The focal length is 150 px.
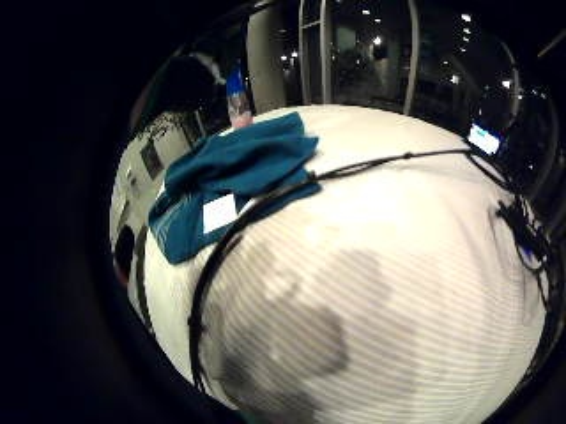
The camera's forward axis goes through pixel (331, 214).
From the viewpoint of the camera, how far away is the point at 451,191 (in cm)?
14.7

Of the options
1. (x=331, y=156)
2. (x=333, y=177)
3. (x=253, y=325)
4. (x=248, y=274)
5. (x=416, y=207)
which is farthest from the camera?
(x=331, y=156)

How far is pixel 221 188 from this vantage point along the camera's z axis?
0.501 ft

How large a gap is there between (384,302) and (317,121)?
42.6cm

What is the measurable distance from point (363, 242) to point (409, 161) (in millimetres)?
159

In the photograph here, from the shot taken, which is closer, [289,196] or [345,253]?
[345,253]

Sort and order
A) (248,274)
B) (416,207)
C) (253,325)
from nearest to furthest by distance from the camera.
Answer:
(253,325) < (248,274) < (416,207)

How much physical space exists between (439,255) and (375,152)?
0.173m

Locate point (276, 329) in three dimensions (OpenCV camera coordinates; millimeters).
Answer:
(-37, 77, 71)

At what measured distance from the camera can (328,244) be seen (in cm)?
11.4

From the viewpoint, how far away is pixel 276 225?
12.9cm

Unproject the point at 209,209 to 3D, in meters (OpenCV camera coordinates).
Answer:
(-0.141, -0.005, 0.128)

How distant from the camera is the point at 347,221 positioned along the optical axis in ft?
0.418

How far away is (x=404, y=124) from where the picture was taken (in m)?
0.326

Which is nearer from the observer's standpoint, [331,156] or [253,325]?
[253,325]

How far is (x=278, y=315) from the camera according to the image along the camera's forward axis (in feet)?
0.257

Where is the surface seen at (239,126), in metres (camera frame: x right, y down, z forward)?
(-0.314, -0.299, 0.366)

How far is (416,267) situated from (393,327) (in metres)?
0.048

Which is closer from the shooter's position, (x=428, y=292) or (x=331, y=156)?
(x=428, y=292)

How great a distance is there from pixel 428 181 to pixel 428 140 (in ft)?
0.614

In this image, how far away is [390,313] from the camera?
0.248 ft

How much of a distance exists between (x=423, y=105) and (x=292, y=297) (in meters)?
1.968

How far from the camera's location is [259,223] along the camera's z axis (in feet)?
0.431
